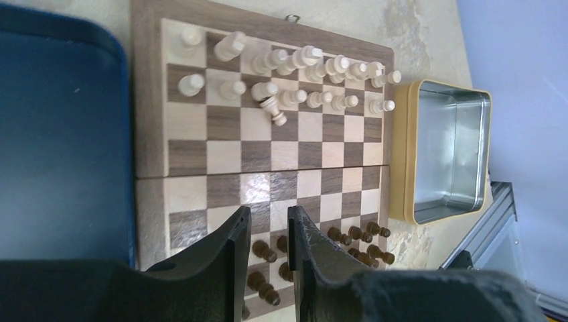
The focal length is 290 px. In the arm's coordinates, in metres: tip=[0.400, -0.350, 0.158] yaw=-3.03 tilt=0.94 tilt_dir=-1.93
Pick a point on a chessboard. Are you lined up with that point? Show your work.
Chessboard: at (222, 161)
Spot straight below the gripper: (208, 189)
Error right in the image ≈ 0.012 m
Error up in the image ≈ 0.025 m
Image right, in the arm's axes = (cos(yaw), sin(yaw)) = (cos(-3.03), sin(-3.03)) = (-0.994, -0.111)
Image up, in the arm's axes = (-sin(yaw), cos(yaw)) = (0.111, -0.994)
Move = error right × image right + error up × image up = 0.012 × (-0.994, -0.111) + 0.025 × (0.111, -0.994) = (-0.009, -0.026) m
New position = tip + move = (0.400, -0.350) + (-0.009, -0.026) = (0.391, -0.376) m
Distance to move = √((-0.009)² + (-0.026)²) = 0.028 m
Lined up (within 0.02 m)? 0.028 ≥ 0.02, so no
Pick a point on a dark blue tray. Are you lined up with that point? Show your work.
Dark blue tray: at (65, 144)
Spot straight below the gripper: (208, 189)
Error right in the image ≈ -0.099 m
Error up in the image ≈ 0.037 m
Image right, in the arm's axes = (cos(yaw), sin(yaw)) = (cos(-3.03), sin(-3.03)) = (-0.994, -0.111)
Image up, in the arm's axes = (-sin(yaw), cos(yaw)) = (0.111, -0.994)
Move = error right × image right + error up × image up = -0.099 × (-0.994, -0.111) + 0.037 × (0.111, -0.994) = (0.103, -0.026) m
New position = tip + move = (0.400, -0.350) + (0.103, -0.026) = (0.503, -0.376) m
Distance to move = √(0.103² + (-0.026)²) = 0.106 m
Lined up (within 0.02 m)? 0.106 ≥ 0.02, so no
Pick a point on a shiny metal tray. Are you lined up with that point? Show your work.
Shiny metal tray: at (443, 112)
Spot straight below the gripper: (208, 189)
Error right in the image ≈ 0.386 m
Error up in the image ≈ 0.101 m
Image right, in the arm's axes = (cos(yaw), sin(yaw)) = (cos(-3.03), sin(-3.03)) = (-0.994, -0.111)
Image up, in the arm's axes = (-sin(yaw), cos(yaw)) = (0.111, -0.994)
Move = error right × image right + error up × image up = 0.386 × (-0.994, -0.111) + 0.101 × (0.111, -0.994) = (-0.372, -0.143) m
New position = tip + move = (0.400, -0.350) + (-0.372, -0.143) = (0.028, -0.493) m
Distance to move = √((-0.372)² + (-0.143)²) = 0.399 m
Lined up (within 0.02 m)? 0.399 ≥ 0.02, so no
